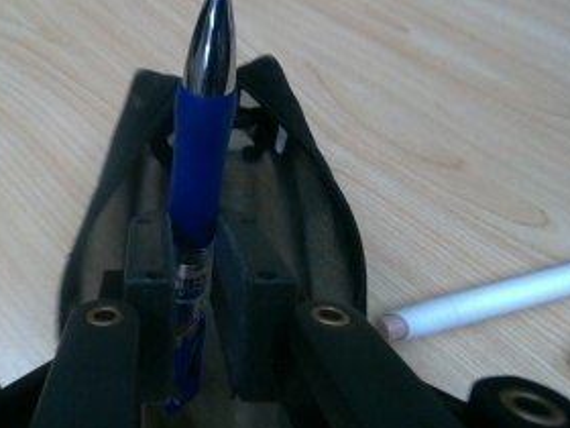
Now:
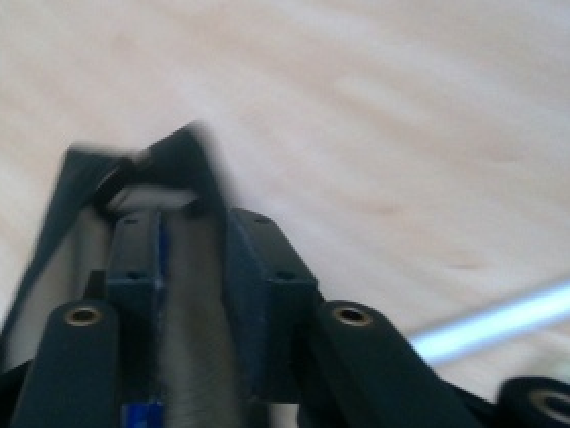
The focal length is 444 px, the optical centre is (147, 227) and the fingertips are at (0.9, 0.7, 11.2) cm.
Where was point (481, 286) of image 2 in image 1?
[551, 244]
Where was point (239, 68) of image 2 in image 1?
[306, 11]
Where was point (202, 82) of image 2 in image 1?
[267, 23]
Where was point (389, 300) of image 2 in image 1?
[452, 255]
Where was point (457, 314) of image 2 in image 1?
[523, 273]
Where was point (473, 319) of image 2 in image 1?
[538, 278]
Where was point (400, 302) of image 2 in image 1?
[463, 258]
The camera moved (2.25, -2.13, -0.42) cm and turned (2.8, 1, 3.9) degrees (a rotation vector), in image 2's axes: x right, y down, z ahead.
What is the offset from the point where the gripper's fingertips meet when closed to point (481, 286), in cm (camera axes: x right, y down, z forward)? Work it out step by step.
In image 1: (551, 244)
Lens distortion: small
Without the rotation = (551, 244) rotated by (-2.8, -1, -3.9) degrees = (539, 238)
Disparity in x = 539 - 481 = 58 px
Pixels from centre = 539 - 147 = 392 px
Depth = (focal length * move right - pixels from centre * move ahead) / disparity = (444 * 2.25 - 392 * (-0.42)) / 58 = (999 - (-164.64)) / 58 = 1163.64 / 58 = 20.1 cm
Right of the camera: about 15.3 cm
Down from the camera: about 2.7 cm
From the fingertips = (right, down, depth) - fingertips = (15.3, 2.7, 20.1) - (0.9, 0.7, 11.2) = (14.4, 2.0, 8.9) cm
Is that point where the fingertips would close? no
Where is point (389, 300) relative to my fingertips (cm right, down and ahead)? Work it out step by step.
In image 1: (452, 255)
Lens distortion: small
Without the rotation = (452, 255) rotated by (-2.8, -1, -3.9) degrees = (444, 256)
Disparity in x = 444 - 389 = 55 px
Pixels from centre = 444 - 147 = 297 px
Depth = (focal length * move right - pixels from centre * move ahead) / disparity = (444 * 2.25 - 297 * (-0.42)) / 55 = (999 - (-124.74)) / 55 = 1123.74 / 55 = 20.4 cm
Right of the camera = (x - centre x) * depth / focal length = (389 - 147) * 20.4 / 444 = 11.1 cm
Down from the camera = (y - centre y) * depth / focal length = (300 - 227) * 20.4 / 444 = 3.4 cm
From the fingertips = (right, down, depth) - fingertips = (11.1, 3.4, 20.4) - (0.9, 0.7, 11.2) = (10.2, 2.7, 9.2) cm
Is that point where the fingertips would close? no
